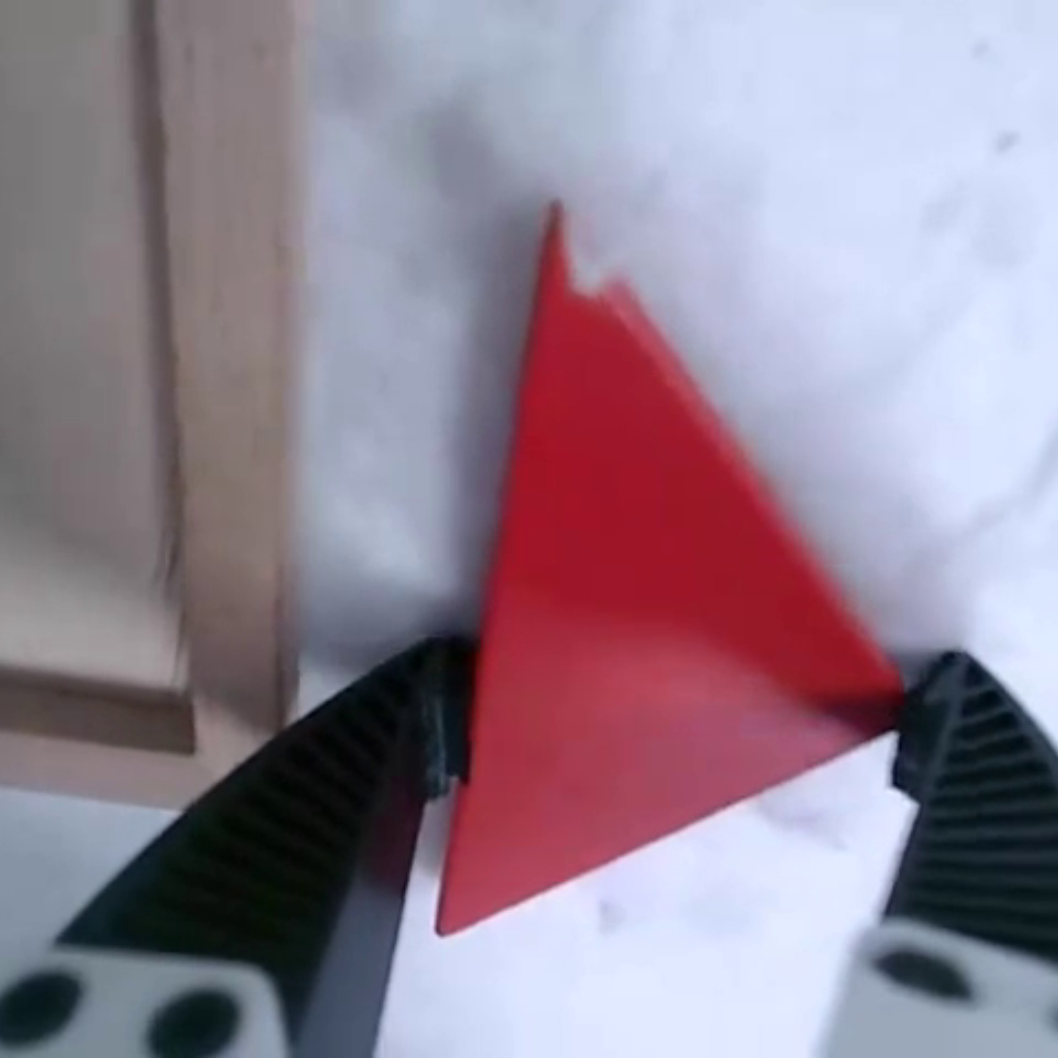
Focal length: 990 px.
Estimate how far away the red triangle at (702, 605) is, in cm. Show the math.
True size ≈ 4.0 cm
Endpoints: (494, 572), (860, 630)
Size in pixels = √((860 − 494)² + (630 − 572)²) = 371 px
Distance = focal length × true size / size in pixels = 990 × 4.0 / 371 = 10.7 cm
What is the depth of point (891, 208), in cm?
8.7
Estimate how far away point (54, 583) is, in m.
0.113
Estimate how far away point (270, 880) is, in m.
0.087
